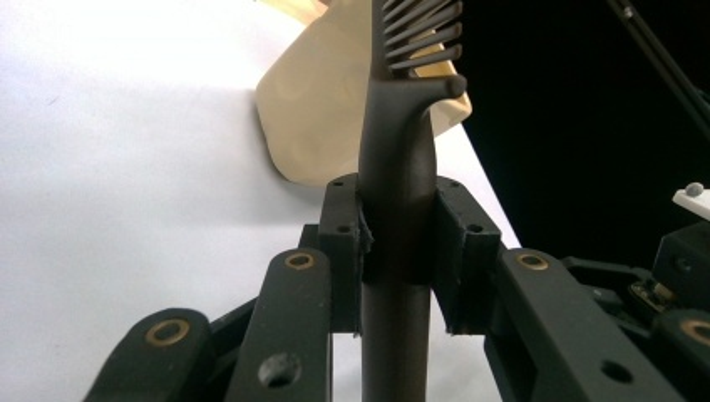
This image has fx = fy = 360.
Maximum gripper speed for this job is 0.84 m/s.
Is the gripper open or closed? Closed around a dark handle
Please report the distance between the lens and the cream cup located at (318, 108). Measure in mm. Answer in JSON. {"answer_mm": 205}
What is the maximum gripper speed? 0.84 m/s
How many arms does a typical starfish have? A typical starfish has five arms.
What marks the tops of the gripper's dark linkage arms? They have round holes, several of them ringed with a brass-coloured rim.
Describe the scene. A black robotic gripper holds a dark comb upright by its handle. Behind it, a cream-coloured object rests on a white surface. The area to the right is mostly black.
